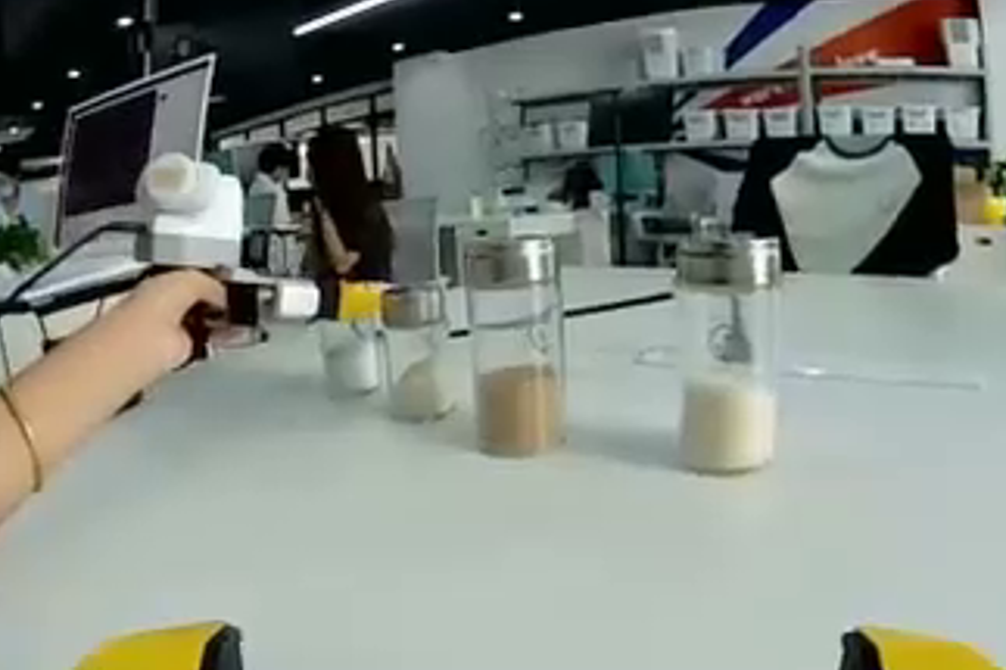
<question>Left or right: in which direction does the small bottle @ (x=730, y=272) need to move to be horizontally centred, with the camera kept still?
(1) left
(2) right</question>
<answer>1</answer>
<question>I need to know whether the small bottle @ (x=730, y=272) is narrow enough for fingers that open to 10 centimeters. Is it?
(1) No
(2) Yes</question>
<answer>2</answer>
